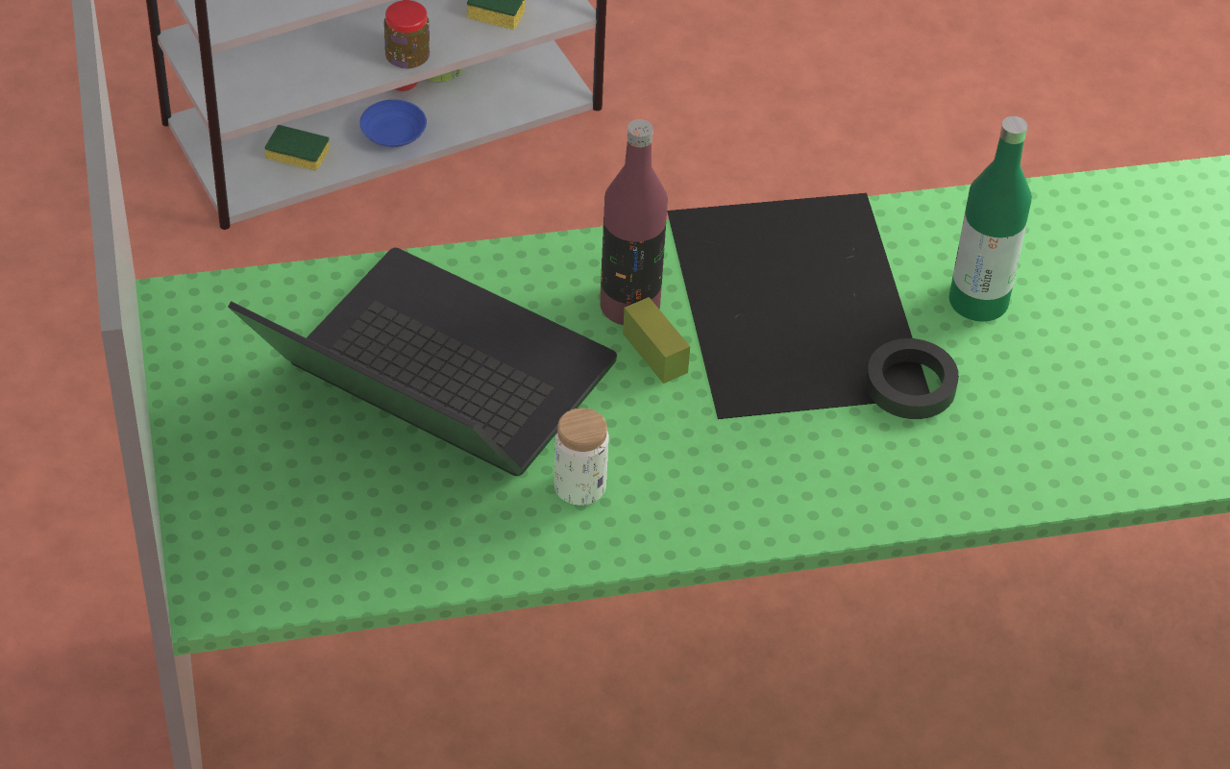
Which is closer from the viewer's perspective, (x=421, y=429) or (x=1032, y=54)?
(x=421, y=429)

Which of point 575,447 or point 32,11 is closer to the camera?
point 575,447

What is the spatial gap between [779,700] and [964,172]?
1.171 m

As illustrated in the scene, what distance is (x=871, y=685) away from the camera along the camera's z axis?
3814 millimetres

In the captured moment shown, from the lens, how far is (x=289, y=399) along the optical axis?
3.148 m

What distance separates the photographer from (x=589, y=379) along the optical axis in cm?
317.0

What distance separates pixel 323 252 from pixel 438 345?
1200 millimetres

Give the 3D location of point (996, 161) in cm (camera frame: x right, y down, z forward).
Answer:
(45.4, -26.6, 310.9)

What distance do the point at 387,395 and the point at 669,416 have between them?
36.3 centimetres

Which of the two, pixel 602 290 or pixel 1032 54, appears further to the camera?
pixel 1032 54

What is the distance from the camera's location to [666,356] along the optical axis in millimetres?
3151

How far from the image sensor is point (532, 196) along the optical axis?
445.8 centimetres

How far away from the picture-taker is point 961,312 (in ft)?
10.746

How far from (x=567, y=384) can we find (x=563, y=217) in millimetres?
1294

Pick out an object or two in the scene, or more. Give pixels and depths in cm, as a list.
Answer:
- laptop (448,359): 318.3 cm

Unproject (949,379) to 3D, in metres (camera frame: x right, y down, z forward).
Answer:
(0.408, -0.006, 3.173)

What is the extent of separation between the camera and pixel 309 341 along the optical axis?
9.685ft

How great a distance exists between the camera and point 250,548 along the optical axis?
2998mm
